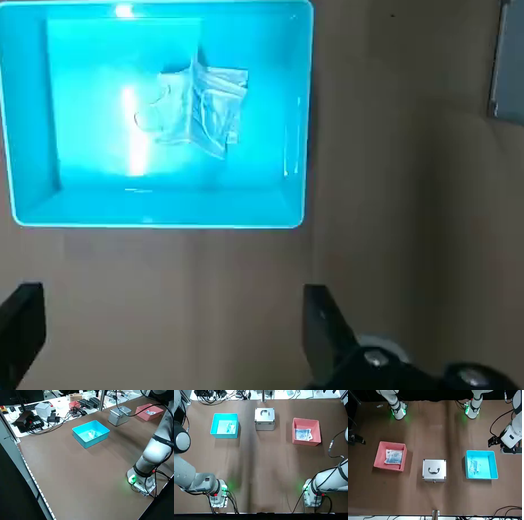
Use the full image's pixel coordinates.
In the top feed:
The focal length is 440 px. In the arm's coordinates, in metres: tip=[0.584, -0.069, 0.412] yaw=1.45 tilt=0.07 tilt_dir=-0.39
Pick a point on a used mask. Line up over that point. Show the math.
Used mask: at (204, 104)
Going straight down, the gripper lands at: (204, 130)
Offset right in the image: about 0.000 m
Offset up in the image: about 0.032 m
Image right, in the arm's axes = (cos(yaw), sin(yaw)) = (cos(1.45), sin(1.45)) = (0.121, 0.993)
Image up, in the arm's axes = (-sin(yaw), cos(yaw)) = (-0.993, 0.121)
Move = offset right * image right + offset up * image up = 0.000 * (0.121, 0.993) + 0.032 * (-0.993, 0.121) = (-0.032, 0.004) m
Goal = tip + move = (0.584, -0.069) + (-0.032, 0.004) = (0.552, -0.065) m
Distance to move = sqrt((-0.032)^2 + 0.004^2) = 0.032 m
Lined up before the move (within 0.02 m)? 0.032 >= 0.02, so no
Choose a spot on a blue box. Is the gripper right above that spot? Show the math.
Blue box: at (164, 222)
Going straight down, the gripper lands at: (204, 130)
Offset right in the image: about -0.041 m
Offset up in the image: about -0.091 m
Image right, in the arm's axes = (cos(yaw), sin(yaw)) = (cos(1.45), sin(1.45)) = (0.121, 0.993)
Image up, in the arm's axes = (-sin(yaw), cos(yaw)) = (-0.993, 0.121)
Move = offset right * image right + offset up * image up = -0.041 * (0.121, 0.993) + (-0.091) * (-0.993, 0.121) = (0.085, -0.052) m
Goal = tip + move = (0.584, -0.069) + (0.085, -0.052) = (0.669, -0.121) m
Distance to move = sqrt(0.085^2 + (-0.052)^2) = 0.100 m
Lined up (within 0.02 m)? 0.100 >= 0.02, so no
